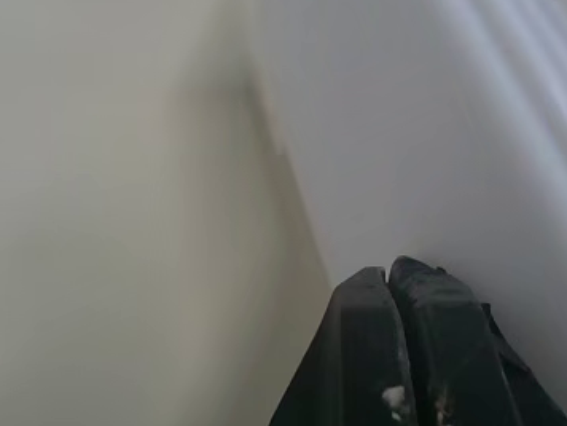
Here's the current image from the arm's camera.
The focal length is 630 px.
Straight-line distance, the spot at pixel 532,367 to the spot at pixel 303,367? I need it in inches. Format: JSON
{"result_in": 1.2}

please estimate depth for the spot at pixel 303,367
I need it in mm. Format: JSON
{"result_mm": 70}

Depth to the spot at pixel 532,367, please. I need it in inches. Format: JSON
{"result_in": 3.0}

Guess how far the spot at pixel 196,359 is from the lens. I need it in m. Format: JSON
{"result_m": 0.143}

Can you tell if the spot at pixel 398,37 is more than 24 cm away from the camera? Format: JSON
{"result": false}

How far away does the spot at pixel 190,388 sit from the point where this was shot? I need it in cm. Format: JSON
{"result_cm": 13.8}

